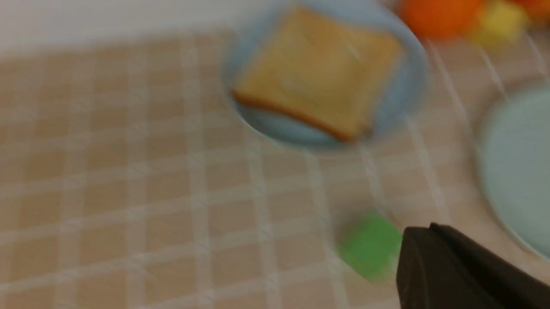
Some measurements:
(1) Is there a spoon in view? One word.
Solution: No
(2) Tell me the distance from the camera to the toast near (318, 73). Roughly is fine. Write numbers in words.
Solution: three hundred seventy-eight millimetres
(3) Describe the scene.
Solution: A blurry view looks down on a tan surface with a pale grid pattern. A slice of bread sits on a bluish-grey plate near the top, with orange and yellow objects to its right and another pale round dish at the right edge. A green block lies lower down, beside a dark gripper part in the bottom right corner.
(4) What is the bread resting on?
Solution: A bluish-grey plate
